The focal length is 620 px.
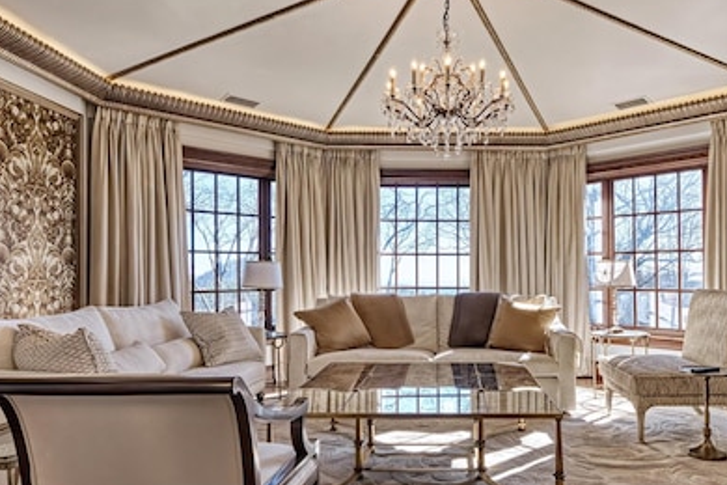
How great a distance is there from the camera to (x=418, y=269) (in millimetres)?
6684

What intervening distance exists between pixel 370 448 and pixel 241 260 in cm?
311

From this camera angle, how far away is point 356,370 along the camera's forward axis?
3.88 meters

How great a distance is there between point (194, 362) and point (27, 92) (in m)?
2.12

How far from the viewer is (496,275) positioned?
632cm

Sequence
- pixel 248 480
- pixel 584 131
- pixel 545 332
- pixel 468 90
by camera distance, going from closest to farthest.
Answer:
pixel 248 480
pixel 468 90
pixel 545 332
pixel 584 131

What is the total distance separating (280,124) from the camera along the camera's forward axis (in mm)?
6150

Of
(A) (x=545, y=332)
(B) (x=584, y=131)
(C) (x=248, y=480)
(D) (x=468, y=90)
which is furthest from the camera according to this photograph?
(B) (x=584, y=131)

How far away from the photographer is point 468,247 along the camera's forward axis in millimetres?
6560

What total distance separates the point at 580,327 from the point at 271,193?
3.41 meters

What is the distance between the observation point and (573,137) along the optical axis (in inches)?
239

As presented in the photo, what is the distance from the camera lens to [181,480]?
1689 millimetres

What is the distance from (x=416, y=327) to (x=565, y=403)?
1.45 metres

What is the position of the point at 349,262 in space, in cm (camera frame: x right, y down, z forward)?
(-12, 21, 642)

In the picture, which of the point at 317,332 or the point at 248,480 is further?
the point at 317,332

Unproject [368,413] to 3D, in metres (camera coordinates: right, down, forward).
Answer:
(0.03, 0.75, 2.68)

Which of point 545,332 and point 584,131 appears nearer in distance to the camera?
point 545,332

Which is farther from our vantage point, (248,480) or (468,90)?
(468,90)

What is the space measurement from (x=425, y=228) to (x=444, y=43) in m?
3.02

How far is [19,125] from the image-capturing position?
4.53 meters

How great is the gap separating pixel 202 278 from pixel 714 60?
15.3 feet

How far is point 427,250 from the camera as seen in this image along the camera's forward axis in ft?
21.9

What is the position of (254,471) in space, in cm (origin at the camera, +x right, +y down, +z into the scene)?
(-28, 60, 165)
